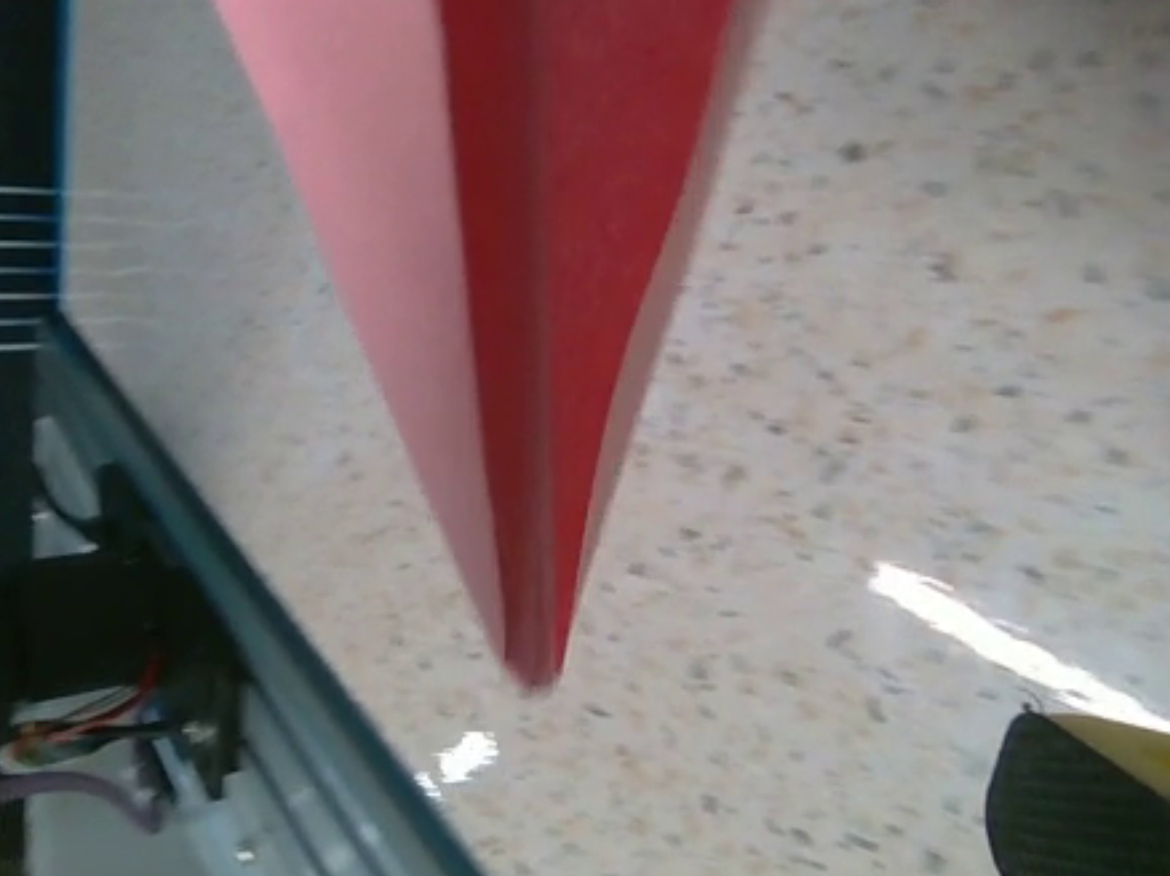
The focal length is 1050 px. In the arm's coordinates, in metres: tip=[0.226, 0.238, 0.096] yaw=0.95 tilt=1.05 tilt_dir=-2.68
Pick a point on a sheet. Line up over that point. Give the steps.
Sheet: pixel (410, 76)
Spot straight below the gripper: (1035, 614)
Gap right in the image ~ 0.011 m, after correcting for the viewing angle (in raw pixels, the point is left of the landing spot)
Gap up in the image ~ 0.057 m
Image right, in the arm's axes = (cos(yaw), sin(yaw)) = (cos(0.95), sin(0.95)) = (0.582, 0.813)
Image up, in the arm's axes = (-sin(yaw), cos(yaw)) = (-0.813, 0.582)
Move = gap right * image right + gap up * image up = 0.011 * (0.582, 0.813) + 0.057 * (-0.813, 0.582) = (-0.040, 0.042) m
New position = tip + move = (0.226, 0.238) + (-0.040, 0.042) = (0.186, 0.280) m
Distance to move = sqrt((-0.040)**2 + 0.042**2) = 0.058 m
Lined up to begin with (within 0.02 m)? 0.058 >= 0.02, so no
